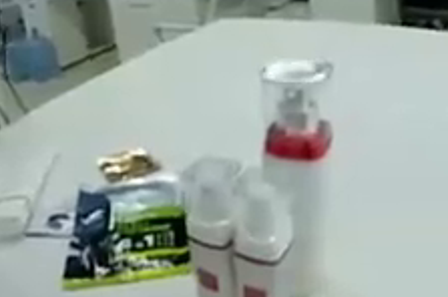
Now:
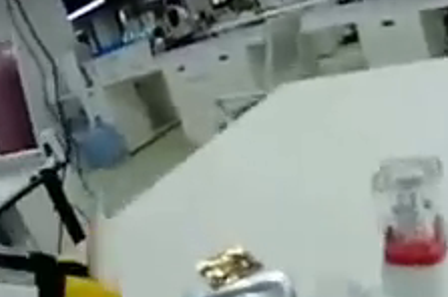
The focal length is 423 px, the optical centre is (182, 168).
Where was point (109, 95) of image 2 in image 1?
[50, 9]
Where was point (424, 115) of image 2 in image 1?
[350, 67]
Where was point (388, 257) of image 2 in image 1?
[268, 148]
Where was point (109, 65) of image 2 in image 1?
out of view
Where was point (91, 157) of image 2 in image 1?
[21, 66]
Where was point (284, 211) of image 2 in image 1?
[192, 125]
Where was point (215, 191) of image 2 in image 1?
[131, 100]
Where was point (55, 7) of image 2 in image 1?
out of view
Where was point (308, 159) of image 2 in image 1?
[226, 85]
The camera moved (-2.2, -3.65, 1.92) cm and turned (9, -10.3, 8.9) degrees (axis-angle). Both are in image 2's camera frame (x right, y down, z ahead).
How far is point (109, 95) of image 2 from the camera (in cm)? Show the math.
Match in image 1: (50, 9)
Lens distortion: too large to triangulate
Depth ≈ 375.4 cm
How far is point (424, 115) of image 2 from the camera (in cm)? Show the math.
Match in image 1: (350, 67)
Lens distortion: too large to triangulate
Depth ≈ 65.6 cm
